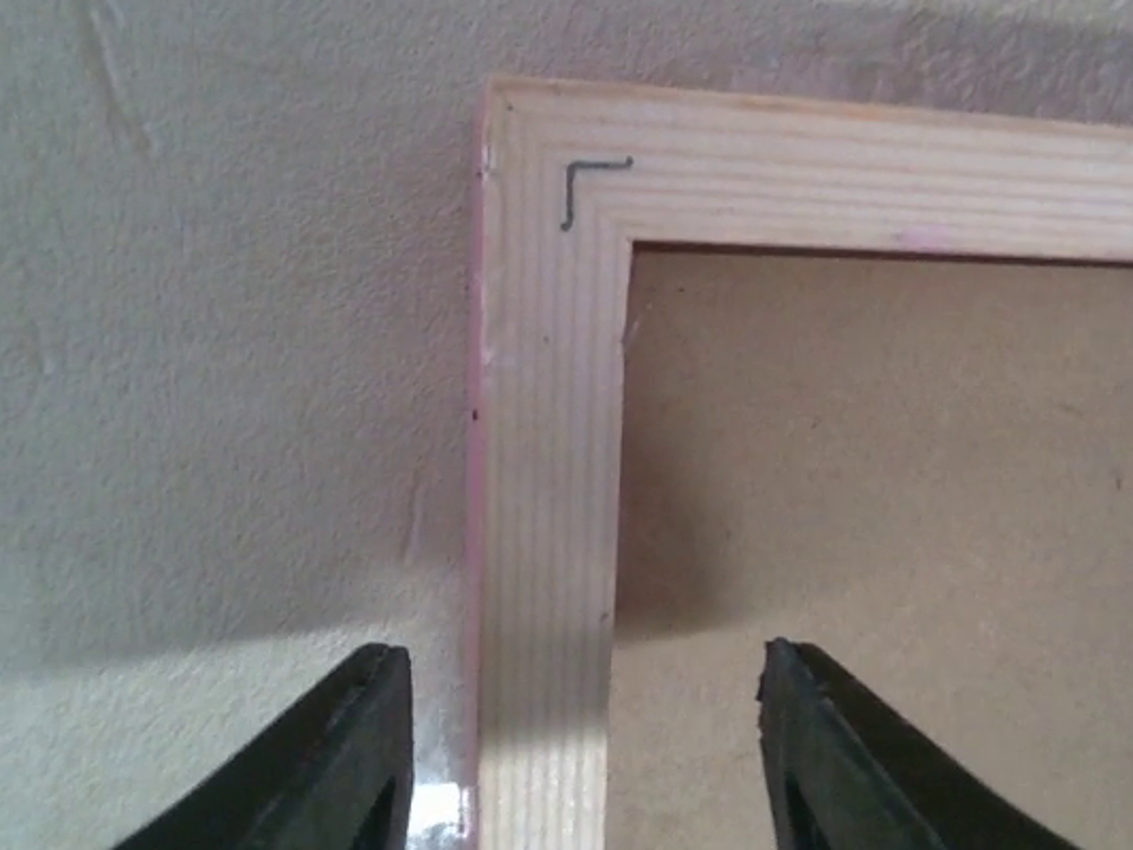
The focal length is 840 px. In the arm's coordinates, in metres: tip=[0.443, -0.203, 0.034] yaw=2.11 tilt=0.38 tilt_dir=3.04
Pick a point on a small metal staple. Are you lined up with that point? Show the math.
Small metal staple: at (586, 165)
Going straight down, the gripper lands at: (589, 691)
Error right in the picture ≈ 0.000 m
Error up in the picture ≈ 0.058 m
Picture right, in the arm's axes = (cos(yaw), sin(yaw)) = (cos(2.11), sin(2.11)) = (-0.513, 0.858)
Picture up, in the arm's axes = (-sin(yaw), cos(yaw)) = (-0.858, -0.513)
Move = error right · picture right + error up · picture up = 0.000 · (-0.513, 0.858) + 0.058 · (-0.858, -0.513) = (-0.050, -0.030) m
Goal = tip + move = (0.443, -0.203) + (-0.050, -0.030) = (0.393, -0.233) m
Length of the move = √((-0.050)² + (-0.030)²) = 0.058 m
Lined up (within 0.02 m)? 0.058 ≥ 0.02, so no
